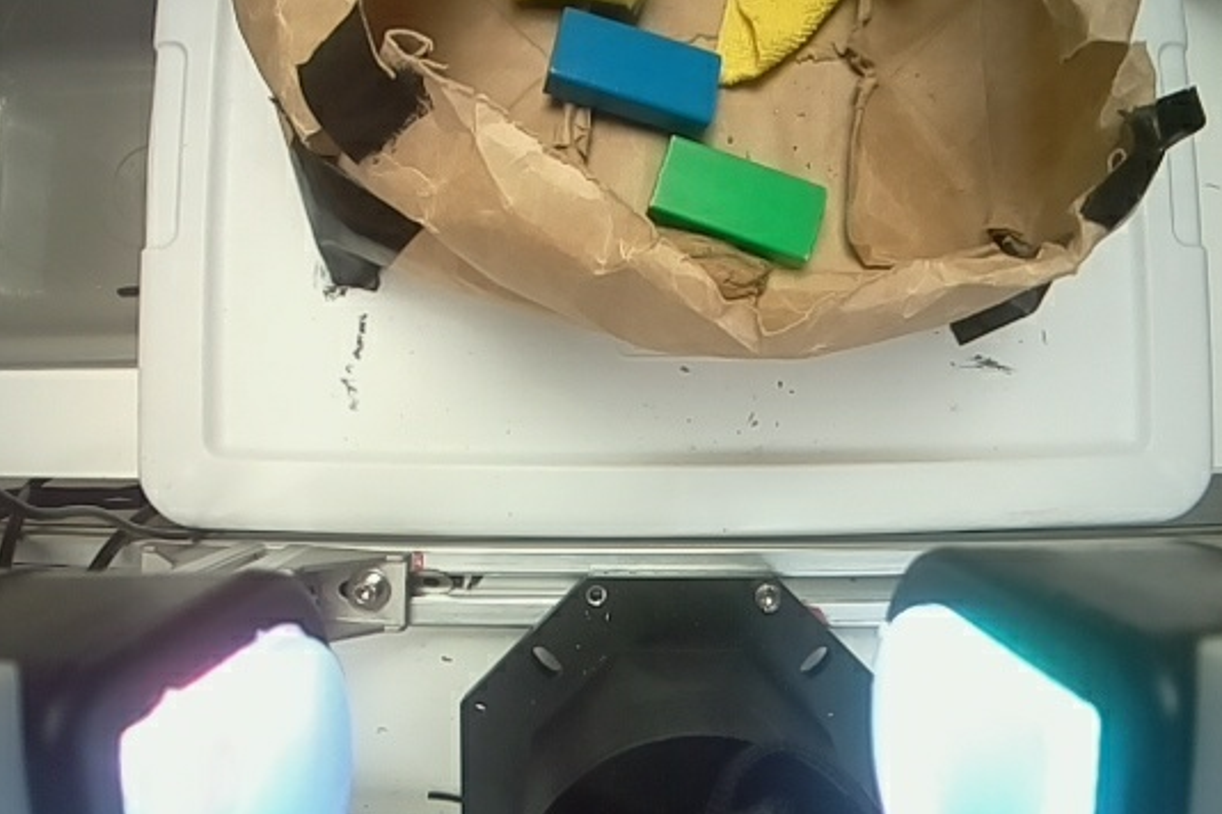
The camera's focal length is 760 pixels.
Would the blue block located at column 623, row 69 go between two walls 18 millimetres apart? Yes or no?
No

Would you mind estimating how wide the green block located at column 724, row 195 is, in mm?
30 millimetres or so.

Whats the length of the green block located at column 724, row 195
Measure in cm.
I'd guess 6.0 centimetres.

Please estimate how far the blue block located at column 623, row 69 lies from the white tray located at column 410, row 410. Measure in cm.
Roughly 14.7 centimetres.

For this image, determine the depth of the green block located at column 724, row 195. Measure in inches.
It's roughly 10.7 inches from the lens.

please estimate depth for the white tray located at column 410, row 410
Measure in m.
I'd estimate 0.284 metres.

